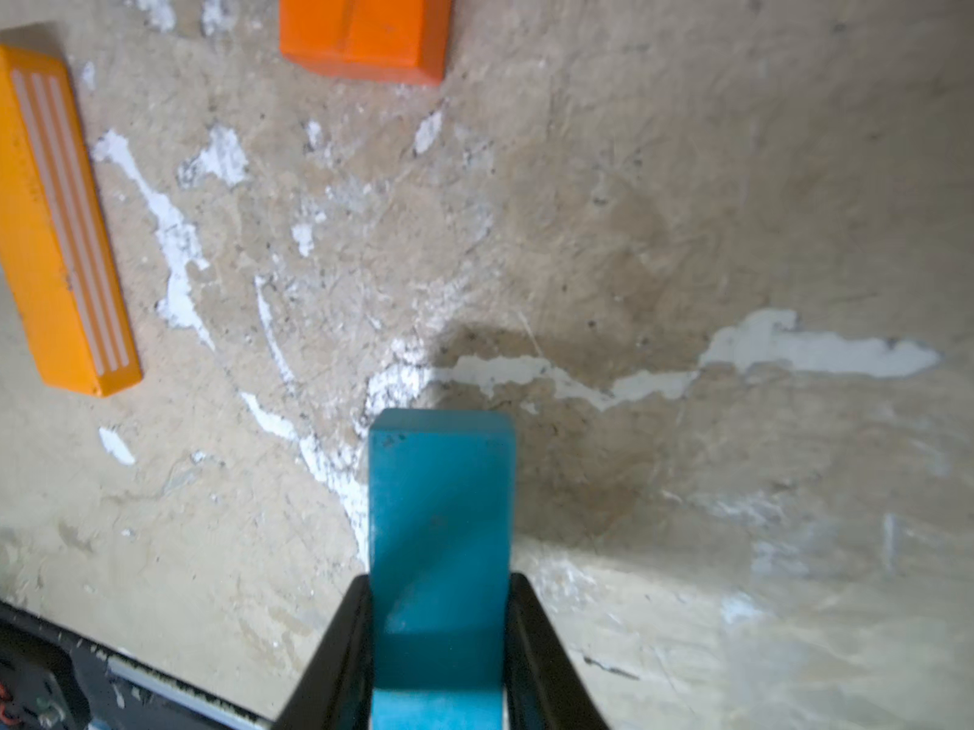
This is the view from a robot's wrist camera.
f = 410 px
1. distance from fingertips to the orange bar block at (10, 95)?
6.0in.
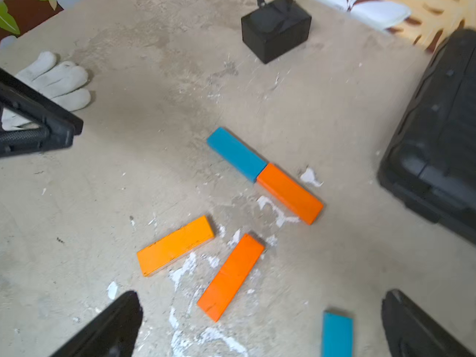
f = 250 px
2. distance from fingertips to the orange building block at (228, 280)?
7.9in.
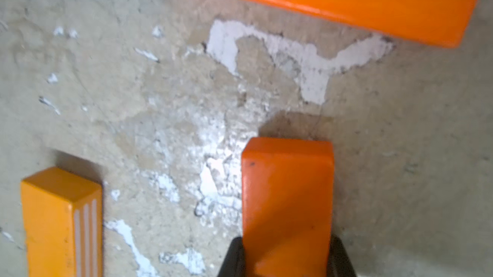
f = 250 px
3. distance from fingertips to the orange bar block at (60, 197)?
3.7in.
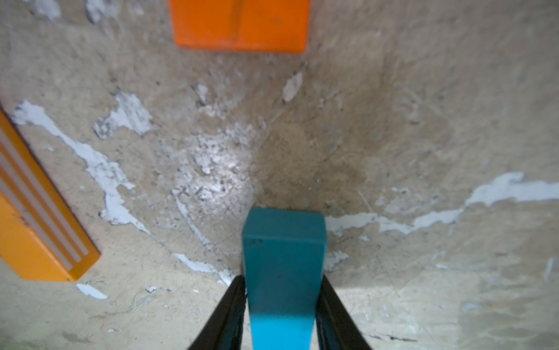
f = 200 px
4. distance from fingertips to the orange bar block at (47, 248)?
3.8in.
